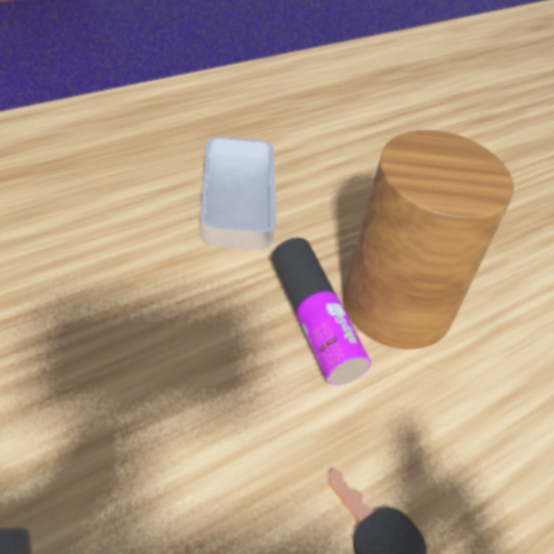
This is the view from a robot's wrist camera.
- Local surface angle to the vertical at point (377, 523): 90 degrees
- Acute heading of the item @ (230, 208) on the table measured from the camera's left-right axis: 89 degrees
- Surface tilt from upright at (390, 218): 0 degrees
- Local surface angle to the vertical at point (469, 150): 90 degrees
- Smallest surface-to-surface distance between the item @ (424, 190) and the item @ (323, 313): 0.2 in
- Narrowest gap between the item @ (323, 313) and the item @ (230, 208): 0.4 in
